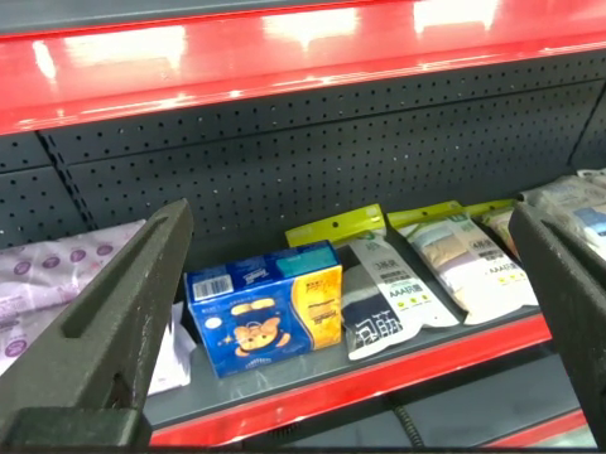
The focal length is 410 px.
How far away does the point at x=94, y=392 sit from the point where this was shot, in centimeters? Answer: 7.4 centimeters
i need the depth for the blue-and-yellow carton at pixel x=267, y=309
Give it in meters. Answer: 0.443 meters
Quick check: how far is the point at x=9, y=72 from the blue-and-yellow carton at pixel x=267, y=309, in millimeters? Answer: 311 millimeters
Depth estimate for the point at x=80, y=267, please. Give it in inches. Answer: 21.3 inches
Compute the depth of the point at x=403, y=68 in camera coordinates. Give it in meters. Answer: 0.227 meters
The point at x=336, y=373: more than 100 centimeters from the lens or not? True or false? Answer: False
